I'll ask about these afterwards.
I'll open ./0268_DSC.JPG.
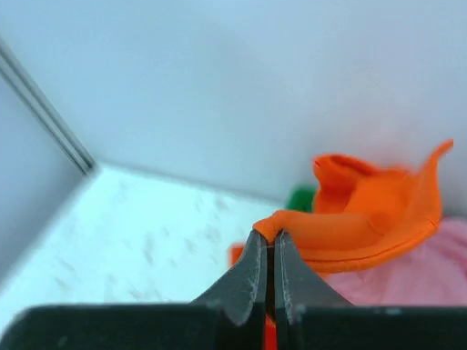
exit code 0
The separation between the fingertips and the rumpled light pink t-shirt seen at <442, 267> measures 437 mm.
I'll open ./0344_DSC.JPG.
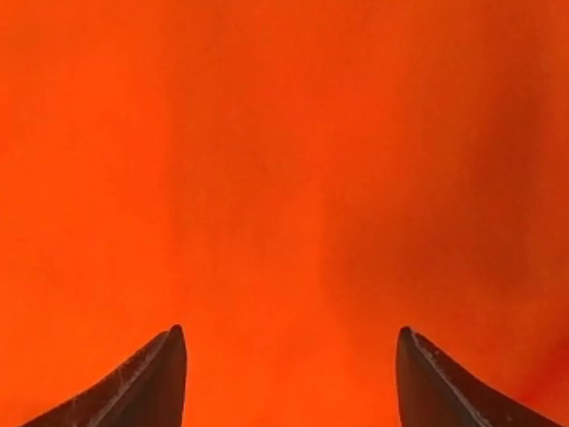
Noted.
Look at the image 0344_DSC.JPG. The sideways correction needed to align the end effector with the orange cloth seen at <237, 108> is 16 mm left.
